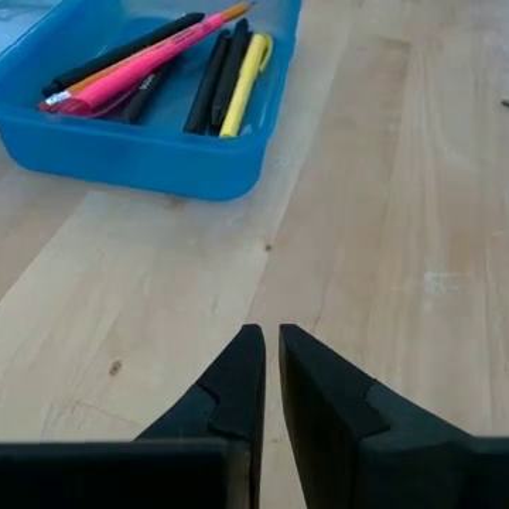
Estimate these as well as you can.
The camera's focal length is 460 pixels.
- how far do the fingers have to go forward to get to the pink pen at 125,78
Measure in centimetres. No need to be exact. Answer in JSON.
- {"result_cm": 18}
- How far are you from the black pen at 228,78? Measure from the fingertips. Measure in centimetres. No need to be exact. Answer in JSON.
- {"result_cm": 20}
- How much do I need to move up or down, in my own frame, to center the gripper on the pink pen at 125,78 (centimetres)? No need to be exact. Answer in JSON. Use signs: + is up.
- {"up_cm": 6}
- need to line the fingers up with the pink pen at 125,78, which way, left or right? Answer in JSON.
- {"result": "left"}
